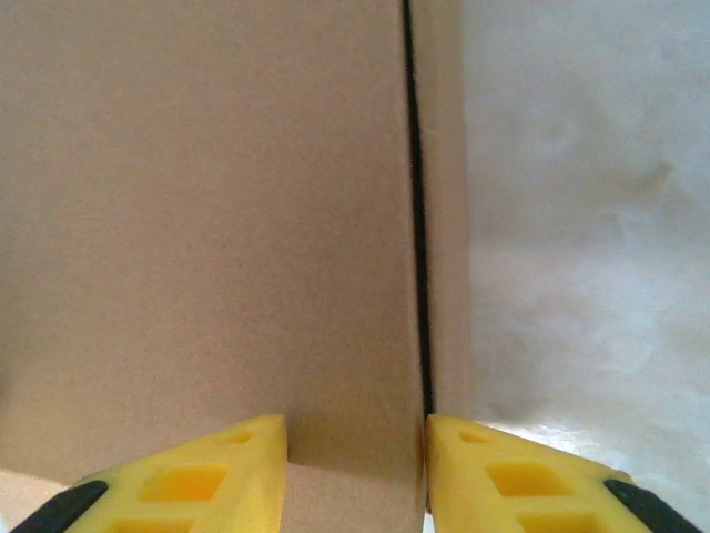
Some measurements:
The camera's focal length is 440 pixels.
Depth reading at the surface at <599, 117>, in m? Use a full sentence.
The z-distance from the camera to the surface at <599, 117> is 0.117m.
Depth reading at the surface at <691, 20>, in m? Use a full sentence.
The z-distance from the camera to the surface at <691, 20> is 0.106m.
Depth reading at the surface at <618, 111>, in m? Use a full sentence.
The z-distance from the camera to the surface at <618, 111> is 0.115m.
Depth reading at the surface at <64, 171>, in m? Use a full sentence.
The z-distance from the camera to the surface at <64, 171> is 0.137m.
Depth reading at the surface at <29, 362>, in m? Use a full sentence.
The z-distance from the camera to the surface at <29, 362> is 0.146m.
Depth reading at the surface at <54, 250>, in m? Use a full sentence.
The z-distance from the camera to the surface at <54, 250> is 0.141m.
